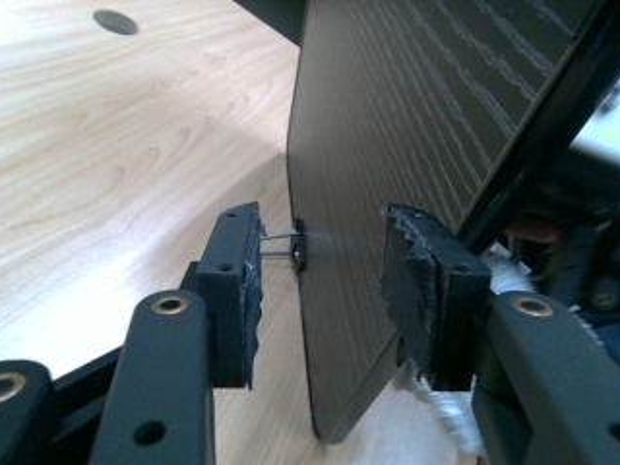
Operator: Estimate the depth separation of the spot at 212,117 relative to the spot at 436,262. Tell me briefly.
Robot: The difference in camera distance, the spot at 212,117 minus the spot at 436,262, is 13.6 inches.
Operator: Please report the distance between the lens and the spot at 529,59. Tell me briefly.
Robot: Along the camera's viewing axis, the spot at 529,59 is 3.3 inches out.
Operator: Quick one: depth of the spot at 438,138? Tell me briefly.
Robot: Seen from the camera, the spot at 438,138 lies at a depth of 5.0 inches.
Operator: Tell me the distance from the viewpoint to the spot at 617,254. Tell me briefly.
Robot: From the lens, the spot at 617,254 is about 7.5 inches away.
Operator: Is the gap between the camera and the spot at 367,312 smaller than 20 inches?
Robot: Yes.
